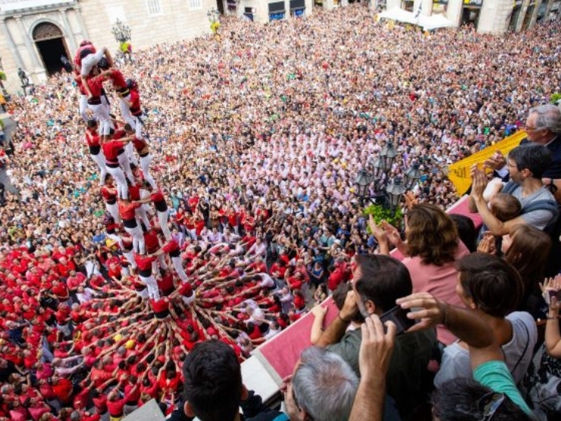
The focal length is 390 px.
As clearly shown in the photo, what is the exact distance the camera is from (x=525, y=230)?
12.2ft

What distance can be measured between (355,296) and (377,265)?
0.31 metres

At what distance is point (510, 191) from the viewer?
500 centimetres

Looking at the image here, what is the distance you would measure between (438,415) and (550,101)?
19542 millimetres

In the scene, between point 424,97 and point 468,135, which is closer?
point 468,135

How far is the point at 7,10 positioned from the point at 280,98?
24.7 m

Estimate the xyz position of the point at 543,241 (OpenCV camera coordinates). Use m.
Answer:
(2.44, 0.29, 3.64)

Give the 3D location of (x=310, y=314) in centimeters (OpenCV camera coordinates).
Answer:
(43, 149, 563)

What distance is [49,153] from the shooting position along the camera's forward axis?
67.4 ft

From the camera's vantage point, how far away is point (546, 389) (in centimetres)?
311

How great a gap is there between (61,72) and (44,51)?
2.67 m

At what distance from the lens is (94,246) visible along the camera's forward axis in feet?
45.3

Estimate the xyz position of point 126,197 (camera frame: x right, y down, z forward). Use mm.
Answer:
(-3151, -264, 8076)

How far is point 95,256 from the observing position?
43.5 ft

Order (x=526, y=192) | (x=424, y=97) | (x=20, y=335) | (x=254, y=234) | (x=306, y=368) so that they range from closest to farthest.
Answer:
(x=306, y=368)
(x=526, y=192)
(x=20, y=335)
(x=254, y=234)
(x=424, y=97)

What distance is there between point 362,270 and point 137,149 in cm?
649

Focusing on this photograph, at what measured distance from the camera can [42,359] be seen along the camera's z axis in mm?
10047

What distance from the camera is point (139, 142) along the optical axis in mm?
8059

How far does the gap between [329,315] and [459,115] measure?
1594 centimetres

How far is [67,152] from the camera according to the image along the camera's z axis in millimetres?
20409

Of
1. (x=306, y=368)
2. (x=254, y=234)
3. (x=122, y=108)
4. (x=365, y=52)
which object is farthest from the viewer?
(x=365, y=52)

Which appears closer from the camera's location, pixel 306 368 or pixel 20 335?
pixel 306 368

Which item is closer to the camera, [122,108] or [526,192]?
[526,192]
